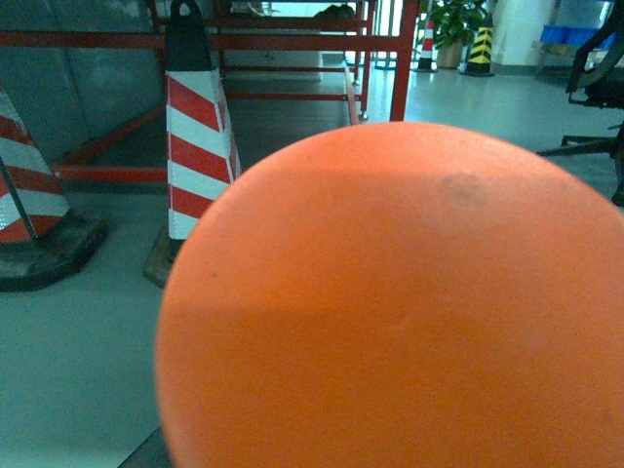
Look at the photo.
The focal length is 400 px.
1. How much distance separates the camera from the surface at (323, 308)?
about 7.0 cm
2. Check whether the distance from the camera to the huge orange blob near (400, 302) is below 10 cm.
yep
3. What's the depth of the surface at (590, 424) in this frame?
about 6.0 cm
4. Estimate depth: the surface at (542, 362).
about 6.4 cm
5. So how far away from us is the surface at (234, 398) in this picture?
about 6.5 cm
